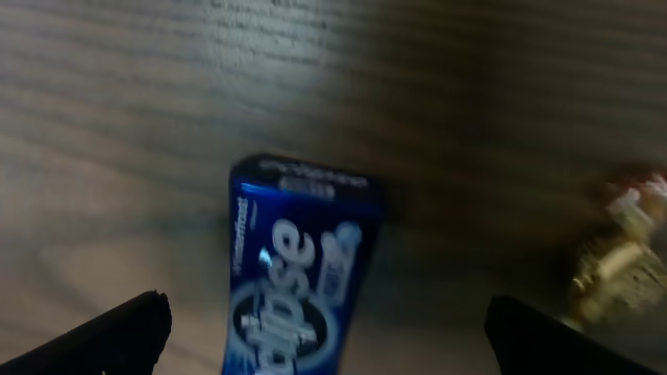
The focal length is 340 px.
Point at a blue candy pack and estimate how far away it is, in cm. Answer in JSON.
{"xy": [302, 272], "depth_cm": 8.7}
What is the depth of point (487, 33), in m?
0.082
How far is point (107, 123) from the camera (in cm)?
10.0
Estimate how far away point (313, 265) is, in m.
0.085
